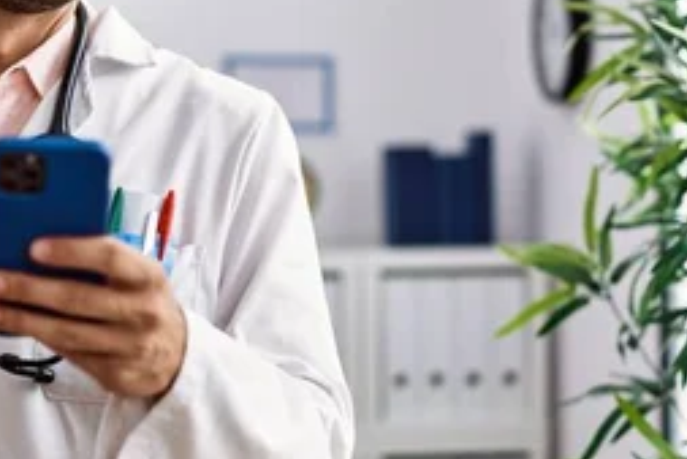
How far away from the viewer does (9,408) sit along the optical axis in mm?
1383

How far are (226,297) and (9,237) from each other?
37 cm

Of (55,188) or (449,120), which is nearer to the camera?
(55,188)

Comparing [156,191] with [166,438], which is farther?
[156,191]

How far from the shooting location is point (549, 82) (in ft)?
12.3

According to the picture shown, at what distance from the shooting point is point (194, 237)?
4.79ft

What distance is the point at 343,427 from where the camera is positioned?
4.62 feet

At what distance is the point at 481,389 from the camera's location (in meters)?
3.76

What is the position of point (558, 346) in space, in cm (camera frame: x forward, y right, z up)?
(387, 52, -28)

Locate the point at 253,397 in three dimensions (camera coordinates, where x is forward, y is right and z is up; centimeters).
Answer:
(127, -7, -13)

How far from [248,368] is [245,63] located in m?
2.83

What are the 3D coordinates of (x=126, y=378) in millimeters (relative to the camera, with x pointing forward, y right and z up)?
(1171, -161, -111)

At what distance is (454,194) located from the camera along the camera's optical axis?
3913 mm

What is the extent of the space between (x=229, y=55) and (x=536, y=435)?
48.1 inches

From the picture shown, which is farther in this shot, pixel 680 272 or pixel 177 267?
pixel 680 272

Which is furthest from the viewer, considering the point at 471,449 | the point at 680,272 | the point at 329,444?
the point at 471,449

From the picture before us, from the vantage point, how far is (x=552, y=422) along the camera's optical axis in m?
3.85

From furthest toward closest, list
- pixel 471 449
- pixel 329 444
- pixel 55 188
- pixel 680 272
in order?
1. pixel 471 449
2. pixel 680 272
3. pixel 329 444
4. pixel 55 188

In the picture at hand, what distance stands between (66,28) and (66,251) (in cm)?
52

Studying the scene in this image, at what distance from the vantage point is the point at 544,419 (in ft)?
12.4

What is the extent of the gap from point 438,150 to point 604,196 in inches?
30.9

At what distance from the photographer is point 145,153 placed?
1.48 m

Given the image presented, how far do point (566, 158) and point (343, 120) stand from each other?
2.09 feet
